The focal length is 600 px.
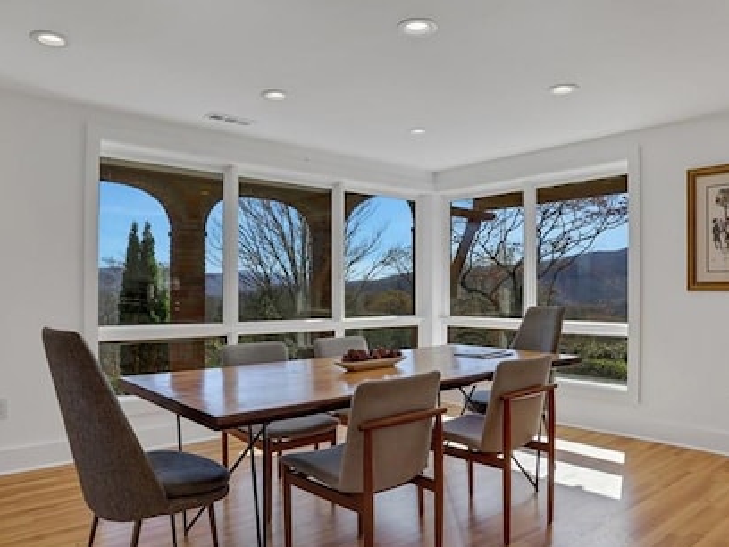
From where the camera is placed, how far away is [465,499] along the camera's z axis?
3215mm

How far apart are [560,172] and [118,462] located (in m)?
4.25

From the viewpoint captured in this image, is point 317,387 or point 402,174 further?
point 402,174

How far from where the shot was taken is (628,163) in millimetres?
4635

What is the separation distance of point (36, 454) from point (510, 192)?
442cm

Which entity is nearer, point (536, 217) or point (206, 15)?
point (206, 15)

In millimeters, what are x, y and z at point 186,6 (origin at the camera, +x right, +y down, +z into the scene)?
(-739, -1105, 2521)

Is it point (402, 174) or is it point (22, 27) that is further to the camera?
point (402, 174)

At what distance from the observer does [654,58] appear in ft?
10.2

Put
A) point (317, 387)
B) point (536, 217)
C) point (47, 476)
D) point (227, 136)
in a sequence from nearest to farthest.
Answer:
point (317, 387) → point (47, 476) → point (227, 136) → point (536, 217)

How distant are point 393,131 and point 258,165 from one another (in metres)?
1.12

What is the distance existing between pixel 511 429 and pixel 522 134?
270 cm

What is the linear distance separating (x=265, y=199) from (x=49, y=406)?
230 cm

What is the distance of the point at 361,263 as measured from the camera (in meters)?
5.82

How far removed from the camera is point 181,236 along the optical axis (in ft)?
14.9

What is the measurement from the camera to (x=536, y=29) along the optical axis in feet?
9.05

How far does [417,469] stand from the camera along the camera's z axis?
2.37 m

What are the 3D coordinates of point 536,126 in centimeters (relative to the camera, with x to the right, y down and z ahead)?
(124, -106, 440)

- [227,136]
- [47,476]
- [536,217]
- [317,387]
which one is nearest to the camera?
[317,387]

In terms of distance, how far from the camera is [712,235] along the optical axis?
417 centimetres

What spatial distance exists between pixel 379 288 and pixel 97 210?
2826mm

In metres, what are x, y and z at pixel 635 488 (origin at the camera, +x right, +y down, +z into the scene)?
(1.52, 1.22, 3.37)

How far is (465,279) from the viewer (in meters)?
6.10
